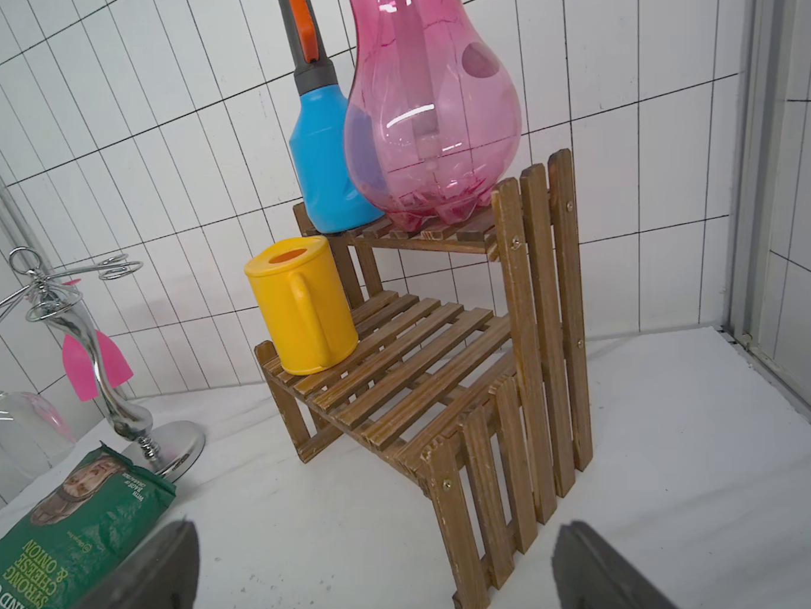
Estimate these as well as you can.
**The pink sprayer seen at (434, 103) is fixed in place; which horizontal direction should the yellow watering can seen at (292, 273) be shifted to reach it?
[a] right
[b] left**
a

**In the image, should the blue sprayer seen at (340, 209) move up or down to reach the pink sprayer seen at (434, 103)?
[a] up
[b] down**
a

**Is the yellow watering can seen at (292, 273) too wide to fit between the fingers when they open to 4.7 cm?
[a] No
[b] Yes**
b

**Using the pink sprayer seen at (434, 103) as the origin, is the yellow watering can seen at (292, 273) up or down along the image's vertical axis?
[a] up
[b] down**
b

